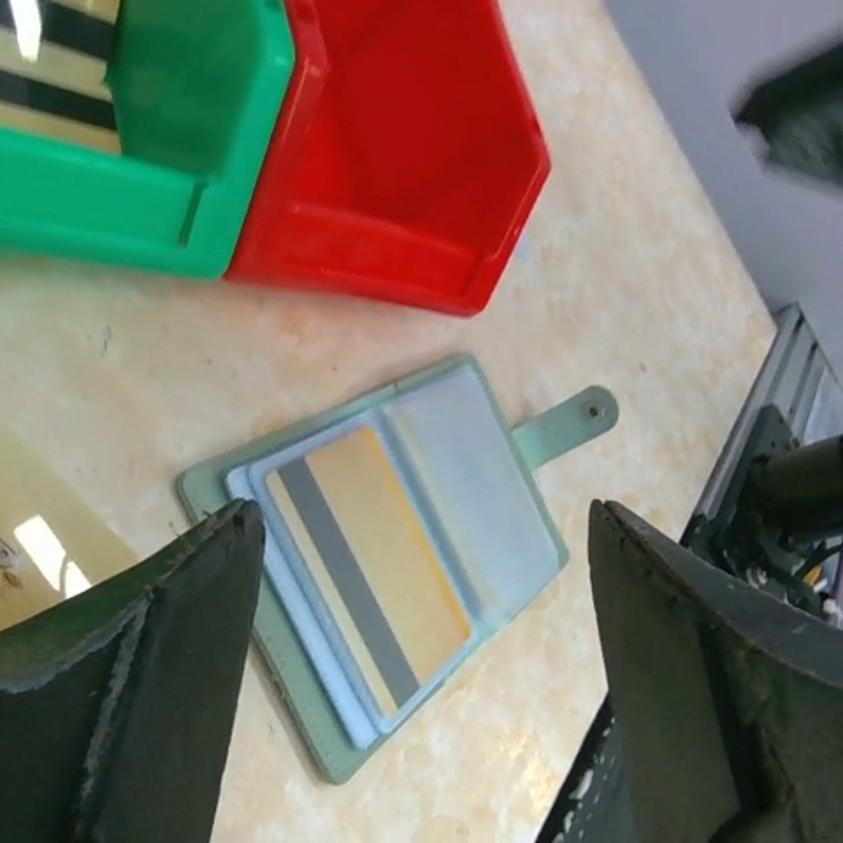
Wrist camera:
Question: How far is the red bin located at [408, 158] laterally from where the fingertips are?
Answer: left: 0.7cm

Question: Depth reading at the red bin?
Answer: approx. 31.8cm

Question: Which way is the gold credit card located at [336, 490], left or right of the gripper jaws?
Answer: left

Question: From the fingertips, how far forward (along the gripper axis) is the gold credit card located at [336, 490]?
Answer: approx. 6.5cm

